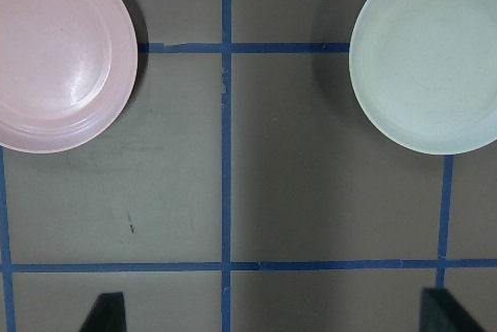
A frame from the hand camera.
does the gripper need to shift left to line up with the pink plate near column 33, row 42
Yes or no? Yes.
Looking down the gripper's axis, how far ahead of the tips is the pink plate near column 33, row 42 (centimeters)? 34.4 centimeters forward.
